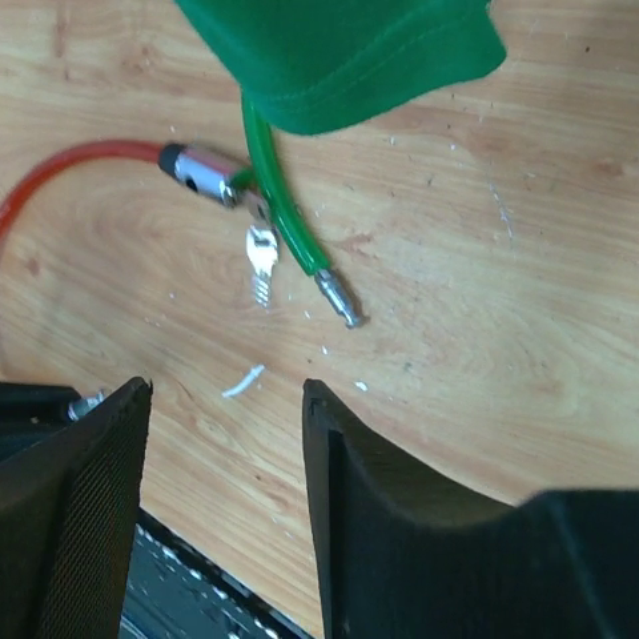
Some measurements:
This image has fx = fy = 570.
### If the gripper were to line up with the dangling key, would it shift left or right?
right

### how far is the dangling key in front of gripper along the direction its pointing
~15.6 centimetres

